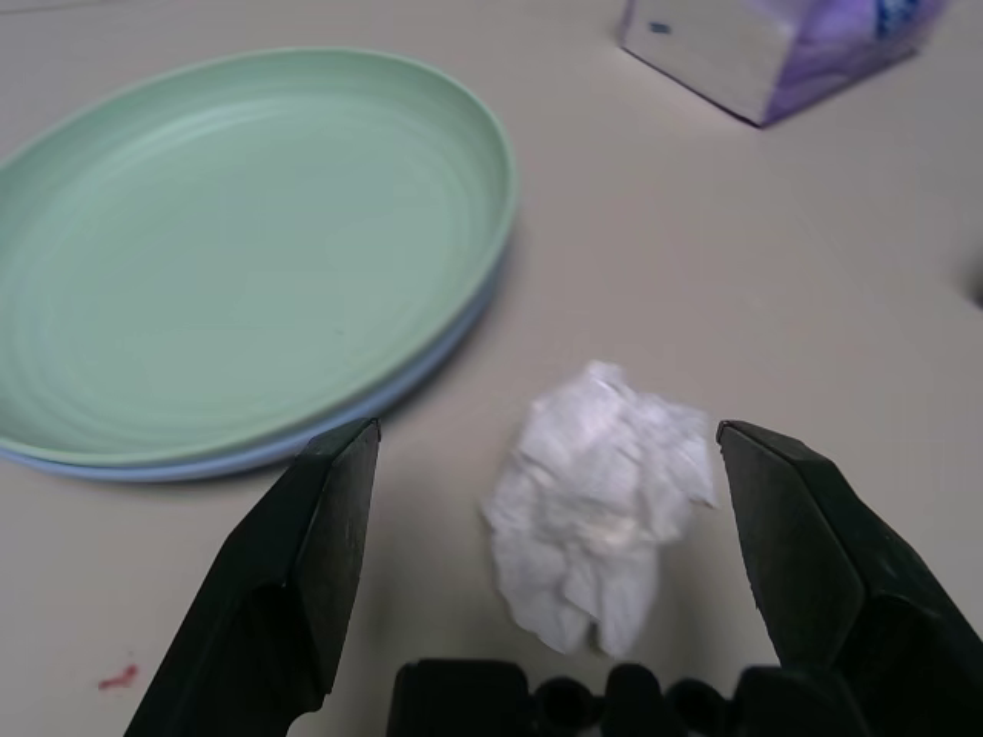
Tell me how wide the crumpled tissue at pixel (607,513) is.
=> 1.7 inches.
Check the length of the crumpled tissue at pixel (607,513).
=> 2.7 inches.
As seen in the photo, which lies farther from the camera: the crumpled tissue at pixel (607,513) or the stacked plates at pixel (232,277)?
=> The stacked plates.
How much is the distance from the stacked plates at pixel (232,277) to the crumpled tissue at pixel (607,513)?
=> 5.8 inches.
